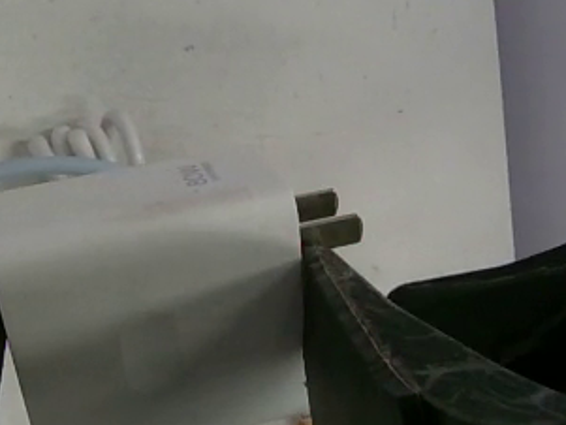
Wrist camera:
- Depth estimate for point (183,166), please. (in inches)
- 5.7 inches
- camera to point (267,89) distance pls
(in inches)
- 17.6 inches
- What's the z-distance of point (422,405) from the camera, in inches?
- 2.9 inches
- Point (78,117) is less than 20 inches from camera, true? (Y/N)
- Y
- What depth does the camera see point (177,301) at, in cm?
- 13.2 centimeters
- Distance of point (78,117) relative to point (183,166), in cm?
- 20.8 centimeters
